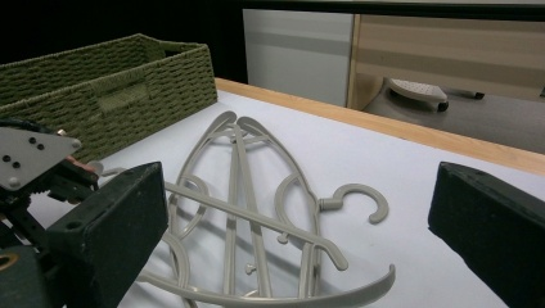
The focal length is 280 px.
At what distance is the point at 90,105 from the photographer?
1.359 feet

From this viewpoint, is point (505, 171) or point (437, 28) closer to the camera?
point (505, 171)

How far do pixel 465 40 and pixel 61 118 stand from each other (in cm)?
143.7

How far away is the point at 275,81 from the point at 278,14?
1.297ft

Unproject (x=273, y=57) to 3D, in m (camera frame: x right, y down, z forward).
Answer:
(0.007, -0.598, 1.725)

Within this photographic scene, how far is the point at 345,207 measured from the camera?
1.097ft

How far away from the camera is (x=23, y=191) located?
0.23 metres

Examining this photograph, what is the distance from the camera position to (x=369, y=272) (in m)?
0.26

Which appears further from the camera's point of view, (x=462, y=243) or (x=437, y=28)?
(x=437, y=28)

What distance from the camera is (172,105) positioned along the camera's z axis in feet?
1.71

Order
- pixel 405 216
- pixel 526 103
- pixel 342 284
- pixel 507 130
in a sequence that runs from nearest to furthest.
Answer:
pixel 342 284 → pixel 405 216 → pixel 507 130 → pixel 526 103

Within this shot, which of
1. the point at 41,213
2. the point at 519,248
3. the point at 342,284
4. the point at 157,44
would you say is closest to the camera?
the point at 519,248

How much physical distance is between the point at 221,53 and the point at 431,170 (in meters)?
1.42

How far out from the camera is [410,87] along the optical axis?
69.40 inches

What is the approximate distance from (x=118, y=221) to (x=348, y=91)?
5.321ft

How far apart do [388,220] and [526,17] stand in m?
0.98

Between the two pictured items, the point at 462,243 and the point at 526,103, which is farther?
the point at 526,103

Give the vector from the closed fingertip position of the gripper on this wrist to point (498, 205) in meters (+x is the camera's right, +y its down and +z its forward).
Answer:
(0.045, 0.006, -0.047)

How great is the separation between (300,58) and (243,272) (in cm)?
153.1

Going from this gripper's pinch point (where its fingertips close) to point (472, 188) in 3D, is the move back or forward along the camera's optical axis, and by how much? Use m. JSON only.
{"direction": "back", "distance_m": 0.040}

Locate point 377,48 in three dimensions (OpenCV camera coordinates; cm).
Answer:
(52.4, -52.7, 138.7)

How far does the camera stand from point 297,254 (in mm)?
285

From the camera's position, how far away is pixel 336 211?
33.0 cm

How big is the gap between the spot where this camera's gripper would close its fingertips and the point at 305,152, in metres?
0.32

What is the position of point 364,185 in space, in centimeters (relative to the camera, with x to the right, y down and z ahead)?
(11.8, 4.1, 35.7)

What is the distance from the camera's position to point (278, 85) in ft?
5.94

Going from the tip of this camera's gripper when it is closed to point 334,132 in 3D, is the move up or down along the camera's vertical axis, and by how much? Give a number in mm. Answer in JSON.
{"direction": "up", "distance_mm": 42}
